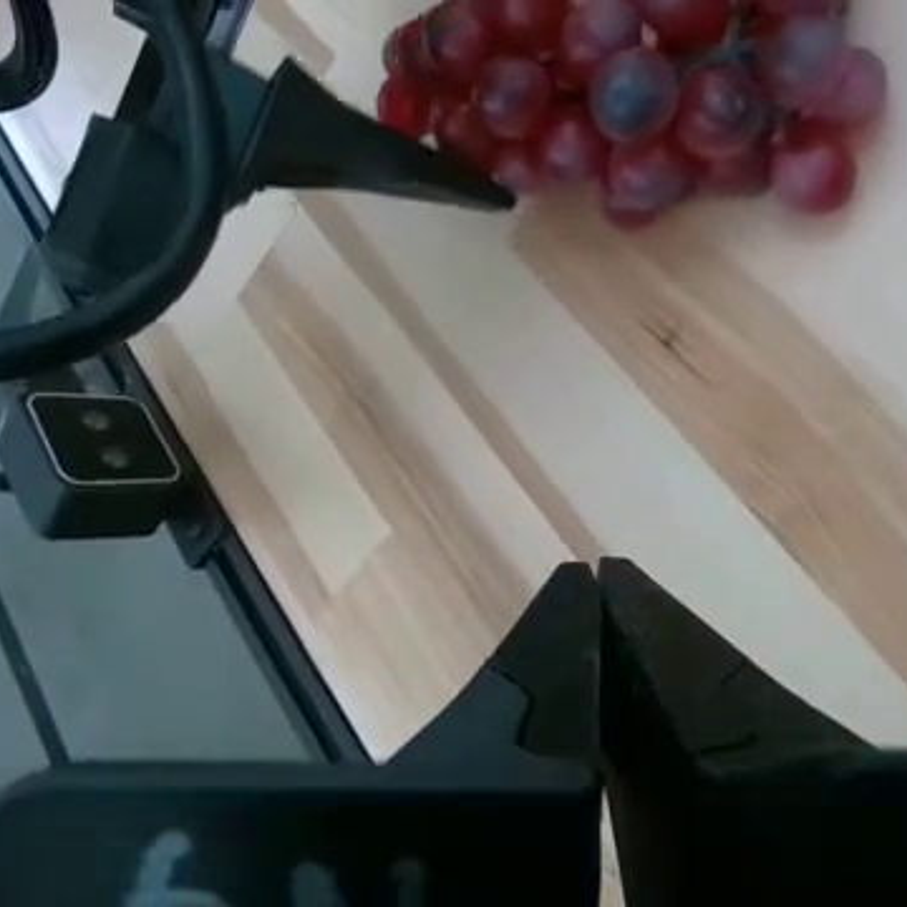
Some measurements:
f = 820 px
how far is the grapes at 626,74 off the gripper line vertically in the hand cam
Report lengths in centimeters. No need to be exact.
Answer: 7 up
How far forward along the gripper's pointing direction does the grapes at 626,74 sit relative to the gripper's fingertips in centimeters? No need to be exact.
Answer: 11
